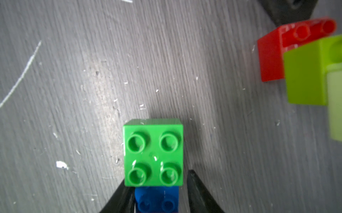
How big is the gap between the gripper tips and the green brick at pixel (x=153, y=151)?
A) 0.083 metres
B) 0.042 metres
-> B
